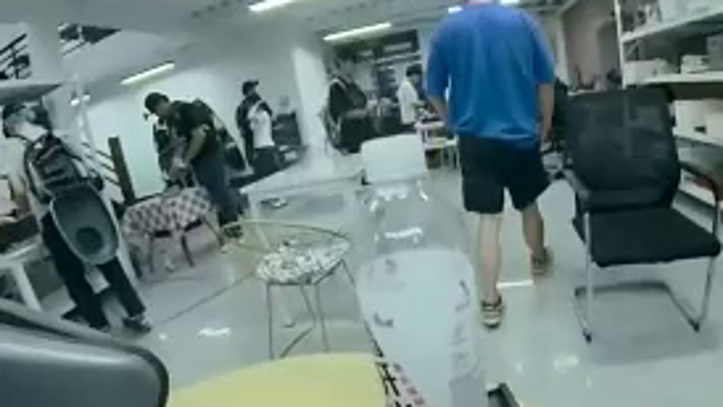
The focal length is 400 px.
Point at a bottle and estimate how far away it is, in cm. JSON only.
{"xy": [415, 284], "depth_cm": 18.4}
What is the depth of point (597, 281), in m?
1.970
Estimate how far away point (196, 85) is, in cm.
476.7
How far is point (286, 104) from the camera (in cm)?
475.1
